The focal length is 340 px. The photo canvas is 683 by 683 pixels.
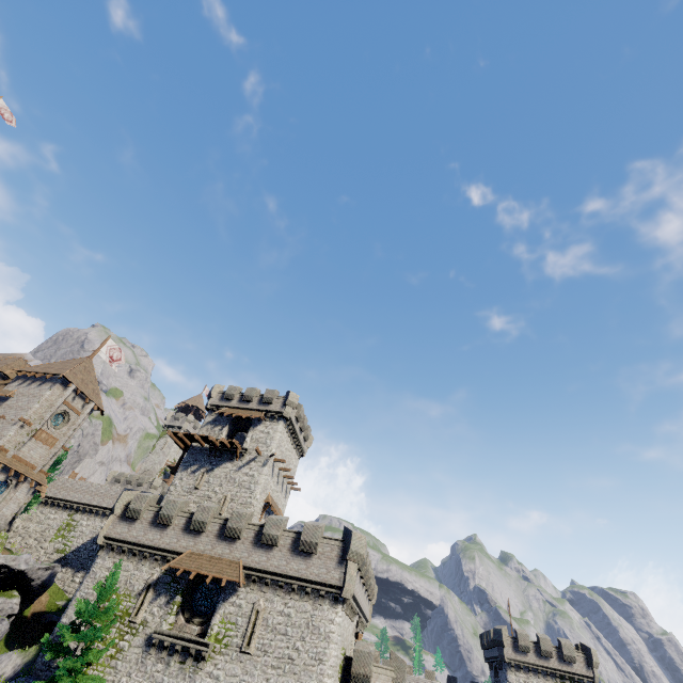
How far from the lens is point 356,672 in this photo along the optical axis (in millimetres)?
23125

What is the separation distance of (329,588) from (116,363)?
131 feet

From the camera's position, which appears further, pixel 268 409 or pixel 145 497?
pixel 268 409

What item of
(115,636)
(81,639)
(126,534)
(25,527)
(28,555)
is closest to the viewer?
(81,639)

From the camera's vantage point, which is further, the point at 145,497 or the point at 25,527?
the point at 25,527

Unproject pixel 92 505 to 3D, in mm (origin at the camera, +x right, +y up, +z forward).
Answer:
(-31308, -20582, 42906)

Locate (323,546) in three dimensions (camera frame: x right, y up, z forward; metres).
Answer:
(-1.29, -15.06, 25.03)

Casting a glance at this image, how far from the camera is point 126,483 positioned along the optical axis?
65.2m

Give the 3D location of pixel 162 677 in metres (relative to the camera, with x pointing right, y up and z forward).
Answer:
(-11.20, -21.02, 21.39)

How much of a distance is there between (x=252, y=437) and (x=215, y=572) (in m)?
15.6

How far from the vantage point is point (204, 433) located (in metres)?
39.8

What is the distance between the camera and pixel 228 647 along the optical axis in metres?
22.0

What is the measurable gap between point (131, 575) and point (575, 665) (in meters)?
51.9

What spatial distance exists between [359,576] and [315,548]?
5737mm

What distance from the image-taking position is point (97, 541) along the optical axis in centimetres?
2703

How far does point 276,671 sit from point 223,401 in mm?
26871

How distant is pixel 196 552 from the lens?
25766 millimetres

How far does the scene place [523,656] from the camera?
42.6m

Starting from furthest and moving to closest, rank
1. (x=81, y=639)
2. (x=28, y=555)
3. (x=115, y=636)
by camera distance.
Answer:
(x=28, y=555) > (x=115, y=636) > (x=81, y=639)

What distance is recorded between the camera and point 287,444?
4156 cm

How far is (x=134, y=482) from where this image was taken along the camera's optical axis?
65.4 meters

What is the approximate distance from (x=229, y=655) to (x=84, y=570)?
27890 millimetres

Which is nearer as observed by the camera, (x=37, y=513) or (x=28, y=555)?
(x=28, y=555)
